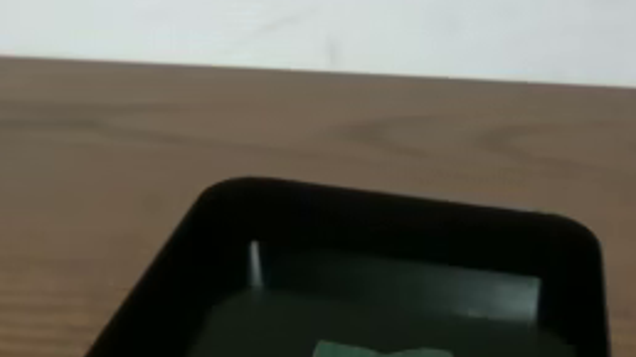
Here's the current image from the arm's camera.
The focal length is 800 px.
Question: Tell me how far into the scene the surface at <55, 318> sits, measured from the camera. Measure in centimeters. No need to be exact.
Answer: The surface at <55, 318> lies at roughly 38 centimeters from the camera.

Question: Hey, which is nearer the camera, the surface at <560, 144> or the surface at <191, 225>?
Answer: Of the surface at <560, 144> and the surface at <191, 225>, the camera is closer to the surface at <191, 225>.

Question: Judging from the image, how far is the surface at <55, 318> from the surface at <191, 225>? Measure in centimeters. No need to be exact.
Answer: Taking depth into account, the surface at <55, 318> and the surface at <191, 225> are 8 centimeters apart.

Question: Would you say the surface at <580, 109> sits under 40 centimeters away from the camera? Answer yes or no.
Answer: No.

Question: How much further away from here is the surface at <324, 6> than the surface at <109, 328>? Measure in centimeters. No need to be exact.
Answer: Depth-wise, the surface at <324, 6> exceeds the surface at <109, 328> by 28 centimeters.

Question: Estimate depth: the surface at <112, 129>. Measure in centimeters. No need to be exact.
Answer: The z-distance from the camera to the surface at <112, 129> is 55 centimeters.

